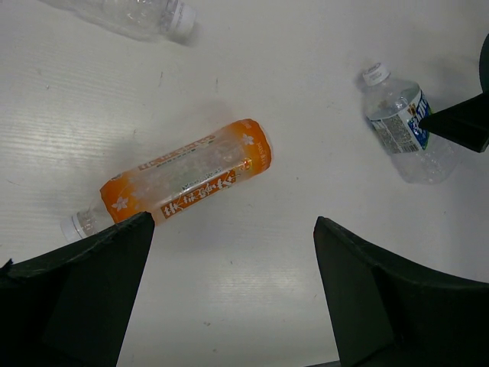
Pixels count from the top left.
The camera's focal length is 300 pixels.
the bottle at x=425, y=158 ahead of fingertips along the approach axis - 0.239 meters
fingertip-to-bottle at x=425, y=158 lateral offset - 0.277 meters right
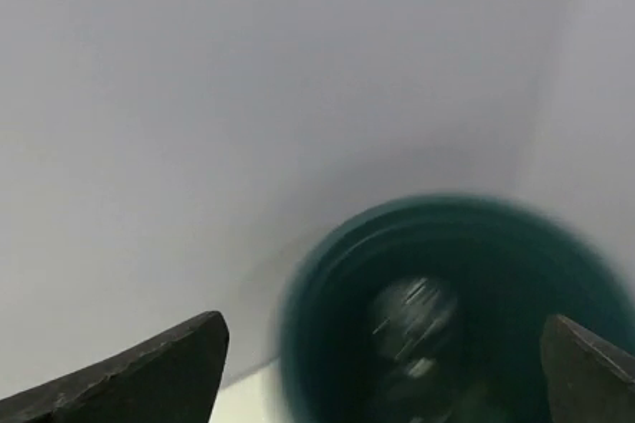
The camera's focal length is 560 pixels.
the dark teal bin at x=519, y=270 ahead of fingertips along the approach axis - 0.181 meters
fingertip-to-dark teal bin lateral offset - 0.092 meters right
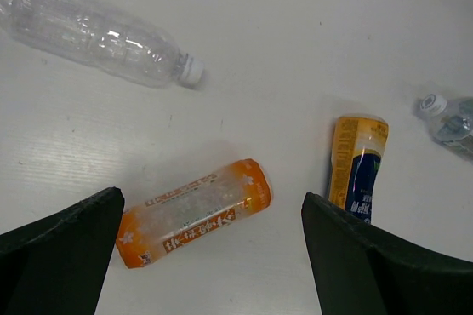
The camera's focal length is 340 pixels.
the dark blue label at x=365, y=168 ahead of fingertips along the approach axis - 0.168 meters
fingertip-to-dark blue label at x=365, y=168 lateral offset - 0.175 meters right
